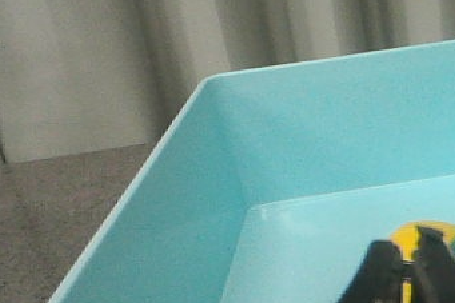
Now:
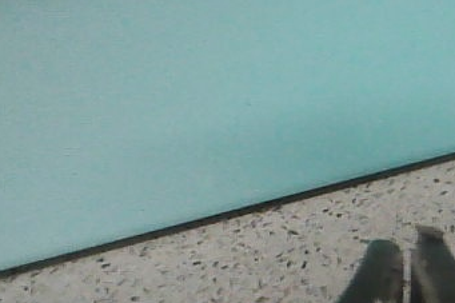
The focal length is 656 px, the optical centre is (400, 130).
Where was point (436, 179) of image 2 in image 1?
out of view
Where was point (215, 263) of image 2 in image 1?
out of view
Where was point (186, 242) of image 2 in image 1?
out of view
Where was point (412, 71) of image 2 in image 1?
out of view
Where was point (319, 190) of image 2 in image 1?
out of view
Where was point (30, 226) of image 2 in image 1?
out of view
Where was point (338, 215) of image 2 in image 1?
out of view
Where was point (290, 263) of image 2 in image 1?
out of view
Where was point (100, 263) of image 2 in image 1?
out of view
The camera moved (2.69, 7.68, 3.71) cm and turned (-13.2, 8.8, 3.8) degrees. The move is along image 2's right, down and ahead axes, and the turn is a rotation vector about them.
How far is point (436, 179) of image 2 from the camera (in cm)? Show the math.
Match in image 1: out of view, so can't triangulate
Estimated depth ≈ 20.0 cm
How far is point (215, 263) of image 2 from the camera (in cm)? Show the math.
Match in image 1: out of view, so can't triangulate
Estimated depth ≈ 18.1 cm
